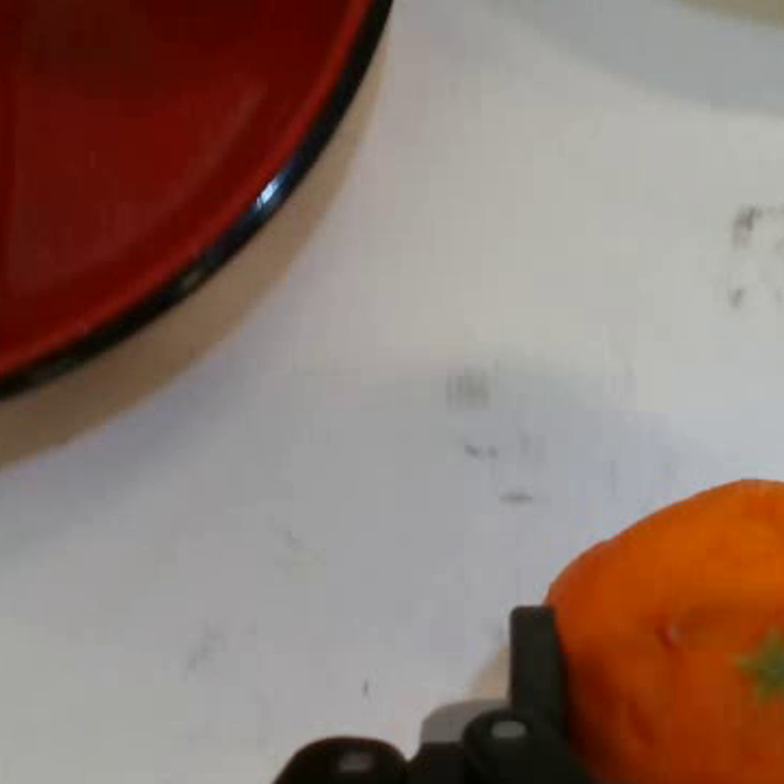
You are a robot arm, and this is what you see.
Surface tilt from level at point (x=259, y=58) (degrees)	15
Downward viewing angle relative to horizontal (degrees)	73
